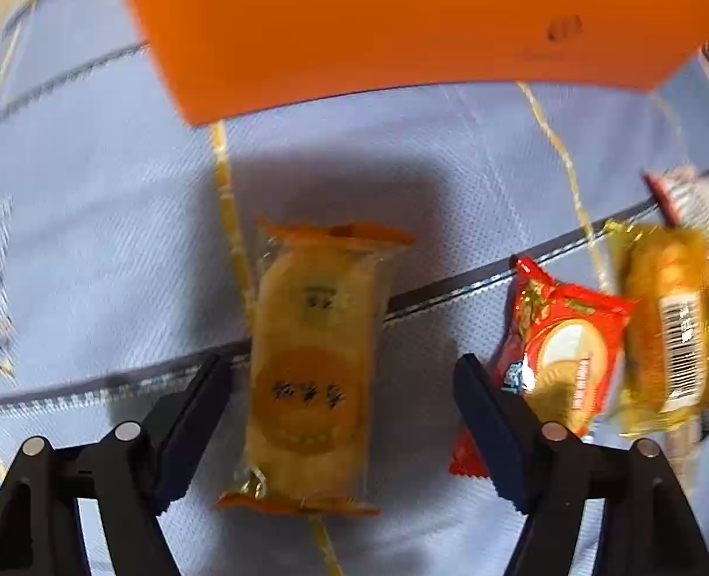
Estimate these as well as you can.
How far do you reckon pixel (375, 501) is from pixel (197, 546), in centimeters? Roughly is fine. Approximately 8 cm.
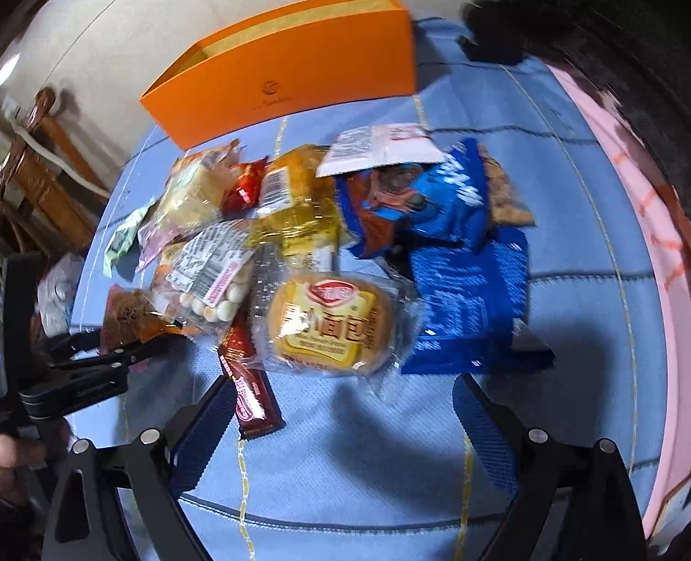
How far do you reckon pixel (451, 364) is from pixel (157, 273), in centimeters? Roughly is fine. Approximately 23 cm.
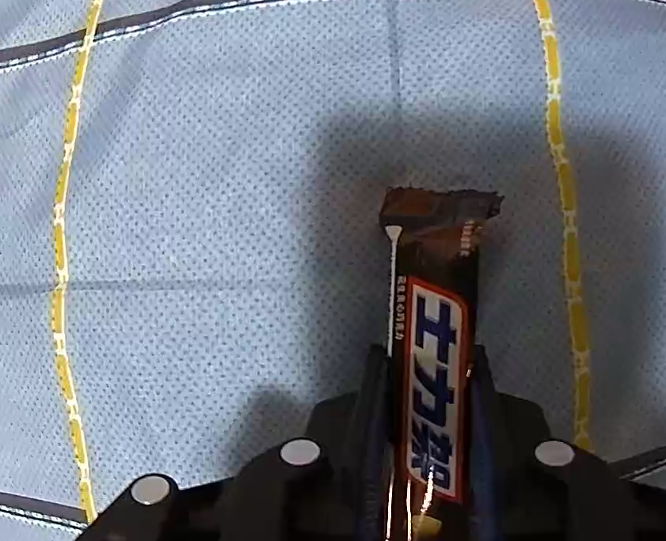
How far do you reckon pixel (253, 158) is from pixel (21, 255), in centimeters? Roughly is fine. Approximately 9 cm.
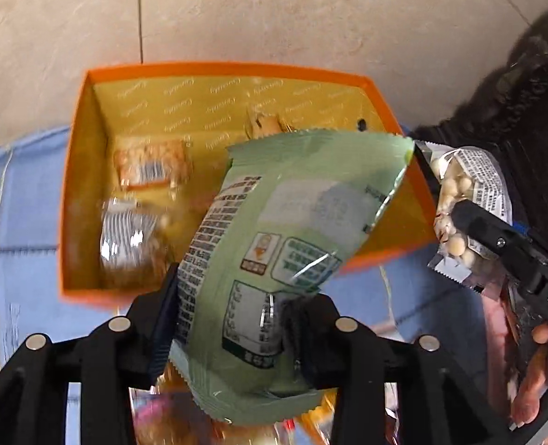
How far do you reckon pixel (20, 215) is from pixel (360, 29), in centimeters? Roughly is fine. Approximately 44 cm.
